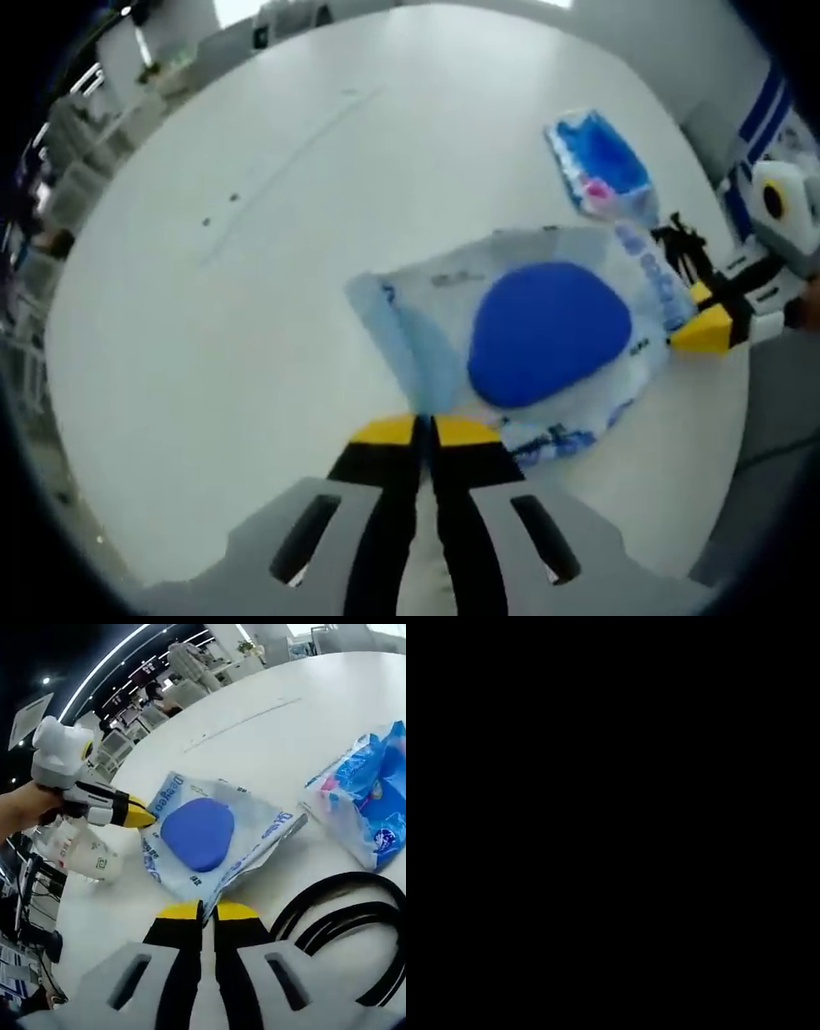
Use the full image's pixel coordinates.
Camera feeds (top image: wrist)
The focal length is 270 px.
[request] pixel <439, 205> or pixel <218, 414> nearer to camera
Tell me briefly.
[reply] Between pixel <439, 205> and pixel <218, 414>, the one that comes first in depth is pixel <218, 414>.
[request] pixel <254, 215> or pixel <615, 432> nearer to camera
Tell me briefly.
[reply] Between pixel <254, 215> and pixel <615, 432>, the one that comes first in depth is pixel <615, 432>.
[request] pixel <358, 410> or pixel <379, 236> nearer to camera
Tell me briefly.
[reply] Between pixel <358, 410> and pixel <379, 236>, the one that comes first in depth is pixel <358, 410>.
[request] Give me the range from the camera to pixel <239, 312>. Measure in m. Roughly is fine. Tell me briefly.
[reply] Pixel <239, 312> lies at roughly 0.16 meters from the camera.
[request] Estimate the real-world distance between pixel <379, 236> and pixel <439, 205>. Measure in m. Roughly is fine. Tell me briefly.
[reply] As the crow flies, pixel <379, 236> to pixel <439, 205> is 0.05 meters.
